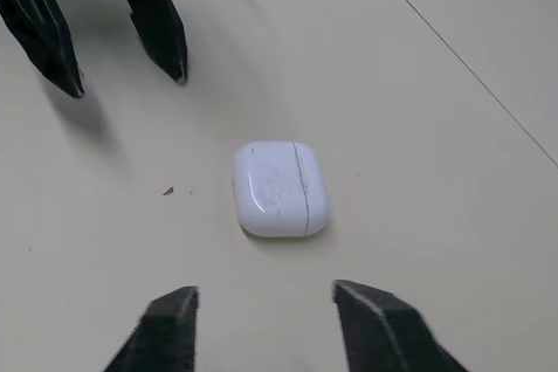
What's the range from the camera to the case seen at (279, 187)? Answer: 20.9 cm
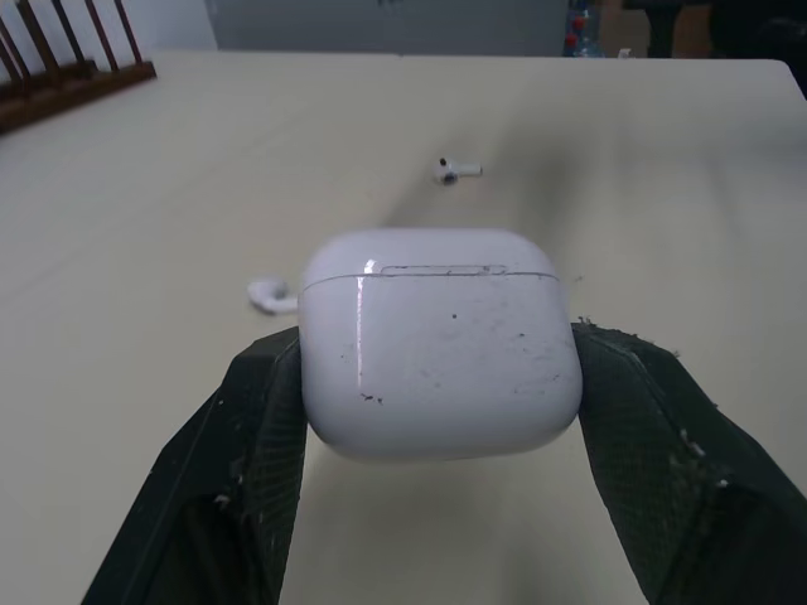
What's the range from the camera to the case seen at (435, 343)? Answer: 8.1 cm
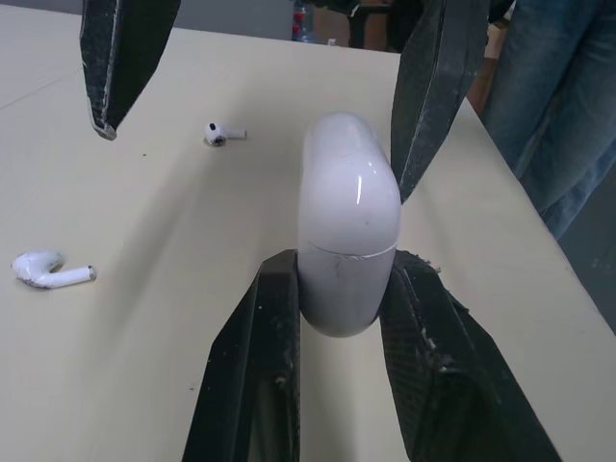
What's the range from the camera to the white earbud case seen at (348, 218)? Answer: 6.8 cm
